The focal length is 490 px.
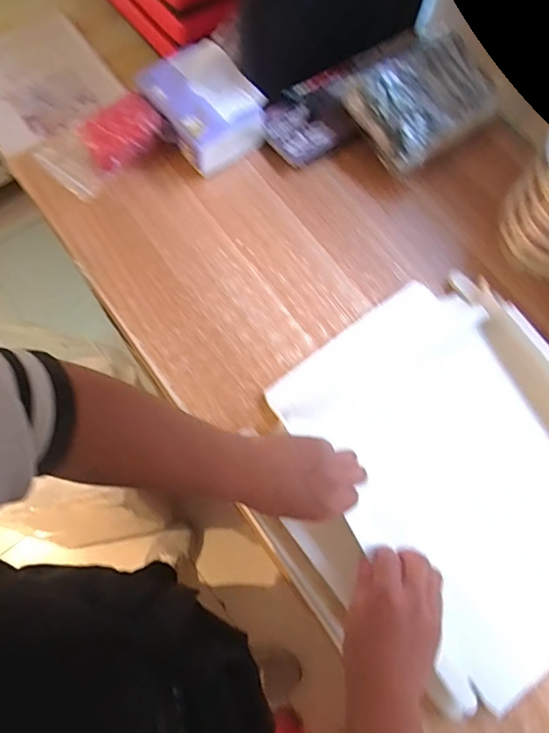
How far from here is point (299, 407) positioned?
1.702 feet

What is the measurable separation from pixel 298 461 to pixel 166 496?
837 millimetres

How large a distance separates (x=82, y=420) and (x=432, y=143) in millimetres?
538

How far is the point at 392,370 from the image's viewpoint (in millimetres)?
537

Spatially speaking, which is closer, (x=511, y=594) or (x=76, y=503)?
(x=511, y=594)

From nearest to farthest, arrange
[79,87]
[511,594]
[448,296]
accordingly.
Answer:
[511,594], [448,296], [79,87]

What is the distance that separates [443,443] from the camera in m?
0.532

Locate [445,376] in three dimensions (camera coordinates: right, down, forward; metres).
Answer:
(0.185, 0.011, 0.533)

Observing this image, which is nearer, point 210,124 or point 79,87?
point 210,124

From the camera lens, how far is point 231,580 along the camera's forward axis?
1.226 meters

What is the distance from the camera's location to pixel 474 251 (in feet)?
2.061

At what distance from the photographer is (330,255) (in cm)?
60.0

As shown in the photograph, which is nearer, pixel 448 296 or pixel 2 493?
pixel 2 493

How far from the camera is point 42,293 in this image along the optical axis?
1.525 metres

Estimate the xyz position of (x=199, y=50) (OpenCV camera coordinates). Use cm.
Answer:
(-9.2, -38.9, 60.5)

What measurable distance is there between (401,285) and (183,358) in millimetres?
271

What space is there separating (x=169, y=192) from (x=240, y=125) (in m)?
0.118

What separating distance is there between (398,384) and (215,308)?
0.223m

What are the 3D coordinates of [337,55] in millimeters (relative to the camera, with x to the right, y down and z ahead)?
(84, -410, 649)

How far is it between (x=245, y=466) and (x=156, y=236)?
32.2 centimetres

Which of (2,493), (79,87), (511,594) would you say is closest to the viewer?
(2,493)

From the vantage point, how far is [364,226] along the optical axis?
61.1 centimetres

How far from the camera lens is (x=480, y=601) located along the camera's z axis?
48.2cm
